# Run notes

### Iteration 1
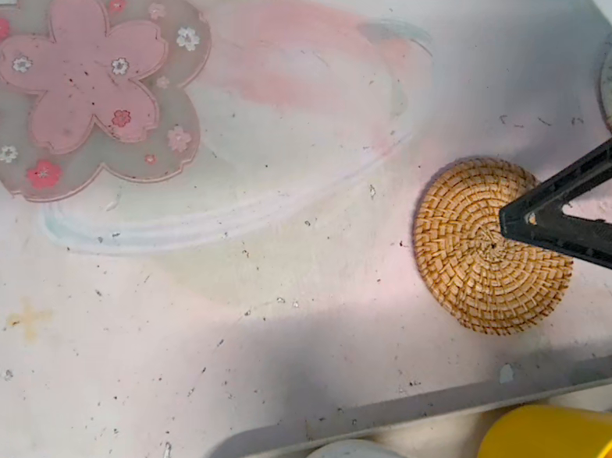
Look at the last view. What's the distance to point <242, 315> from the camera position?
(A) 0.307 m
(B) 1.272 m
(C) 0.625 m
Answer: (A) 0.307 m

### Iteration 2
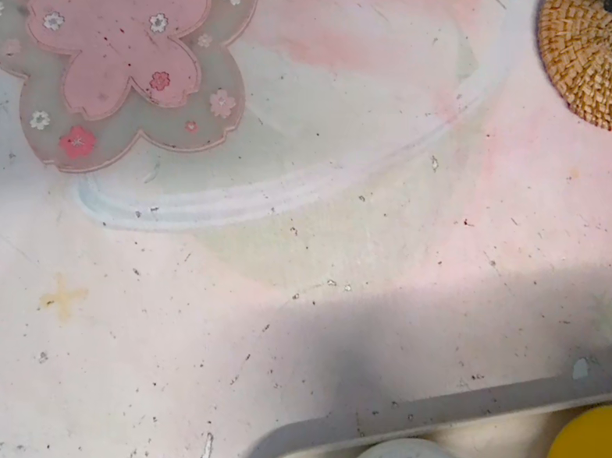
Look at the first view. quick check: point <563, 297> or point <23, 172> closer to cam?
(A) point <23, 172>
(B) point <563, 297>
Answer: (A) point <23, 172>
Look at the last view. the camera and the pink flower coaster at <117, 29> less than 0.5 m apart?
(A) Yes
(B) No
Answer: (A) Yes
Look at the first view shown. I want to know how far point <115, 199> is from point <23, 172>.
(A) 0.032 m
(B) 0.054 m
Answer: (B) 0.054 m
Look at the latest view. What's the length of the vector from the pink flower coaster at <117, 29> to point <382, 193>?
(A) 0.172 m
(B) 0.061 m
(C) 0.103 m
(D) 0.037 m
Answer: (A) 0.172 m
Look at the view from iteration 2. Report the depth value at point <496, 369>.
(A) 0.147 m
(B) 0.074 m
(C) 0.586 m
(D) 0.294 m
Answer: (D) 0.294 m
